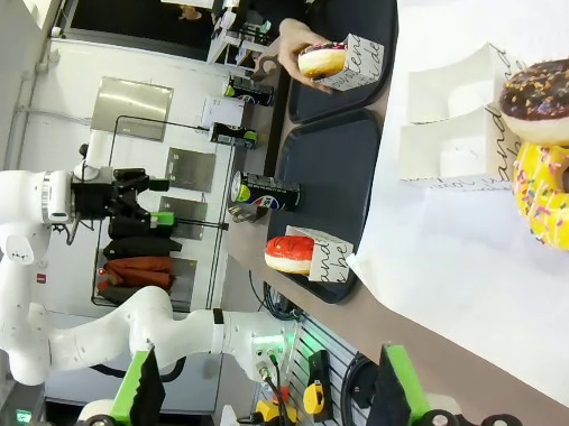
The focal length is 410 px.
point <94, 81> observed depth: 150.2 inches
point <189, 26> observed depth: 166.1 inches
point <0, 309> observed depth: 25.9 inches
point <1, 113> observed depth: 107.4 inches
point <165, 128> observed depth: 165.2 inches
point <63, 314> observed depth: 154.7 inches
